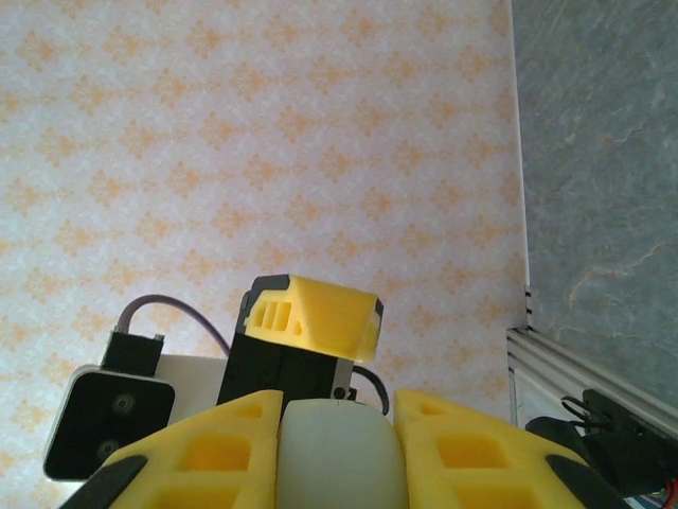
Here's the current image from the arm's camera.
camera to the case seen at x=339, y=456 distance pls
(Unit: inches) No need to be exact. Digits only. 3
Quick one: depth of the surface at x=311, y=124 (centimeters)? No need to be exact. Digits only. 68
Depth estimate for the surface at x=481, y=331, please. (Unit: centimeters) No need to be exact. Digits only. 75
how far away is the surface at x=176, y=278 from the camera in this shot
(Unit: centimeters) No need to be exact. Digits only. 68
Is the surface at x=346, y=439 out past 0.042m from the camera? Yep.
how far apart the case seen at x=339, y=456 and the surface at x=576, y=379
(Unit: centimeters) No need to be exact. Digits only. 60
